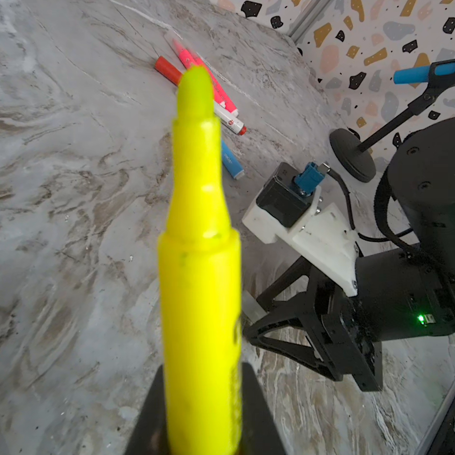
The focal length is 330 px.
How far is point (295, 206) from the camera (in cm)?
22.2
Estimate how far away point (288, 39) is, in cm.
78.8
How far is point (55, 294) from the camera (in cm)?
22.5
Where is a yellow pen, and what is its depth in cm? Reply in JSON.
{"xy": [195, 343], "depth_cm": 5.3}
